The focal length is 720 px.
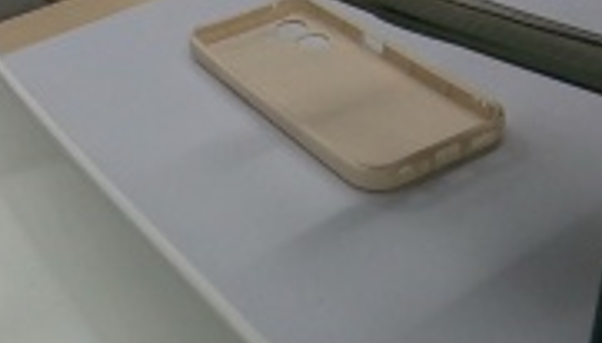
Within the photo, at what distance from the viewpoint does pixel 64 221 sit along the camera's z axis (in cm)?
20.6

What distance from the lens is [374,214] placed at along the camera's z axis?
0.294 meters

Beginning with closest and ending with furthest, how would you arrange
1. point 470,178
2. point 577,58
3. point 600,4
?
point 577,58 < point 470,178 < point 600,4

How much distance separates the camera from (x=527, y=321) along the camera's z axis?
0.815 ft

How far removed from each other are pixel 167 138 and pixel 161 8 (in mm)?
149

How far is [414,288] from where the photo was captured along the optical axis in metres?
0.261

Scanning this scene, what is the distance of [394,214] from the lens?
29.4 centimetres

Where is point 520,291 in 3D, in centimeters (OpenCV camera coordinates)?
(7.5, 4.2, 26.0)

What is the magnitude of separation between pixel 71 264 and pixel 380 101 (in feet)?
0.601

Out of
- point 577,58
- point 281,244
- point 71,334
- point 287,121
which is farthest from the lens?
point 287,121

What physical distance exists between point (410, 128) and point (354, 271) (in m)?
0.096

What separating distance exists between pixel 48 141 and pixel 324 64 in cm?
22.6

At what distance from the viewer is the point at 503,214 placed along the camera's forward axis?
0.963 feet

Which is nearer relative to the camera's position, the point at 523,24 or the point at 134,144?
the point at 523,24

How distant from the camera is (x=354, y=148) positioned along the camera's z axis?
32.8 centimetres

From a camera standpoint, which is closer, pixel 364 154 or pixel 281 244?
pixel 281 244

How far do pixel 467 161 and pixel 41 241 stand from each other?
18.0 cm

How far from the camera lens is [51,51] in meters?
0.420

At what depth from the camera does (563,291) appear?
26.0 cm

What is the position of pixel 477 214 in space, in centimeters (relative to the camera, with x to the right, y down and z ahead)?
(6.7, 1.8, 29.4)

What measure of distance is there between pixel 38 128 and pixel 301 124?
16.1 centimetres

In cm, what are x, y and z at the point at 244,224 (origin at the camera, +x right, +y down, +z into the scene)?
(-2.3, 2.2, 29.0)

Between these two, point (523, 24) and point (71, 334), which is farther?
point (71, 334)
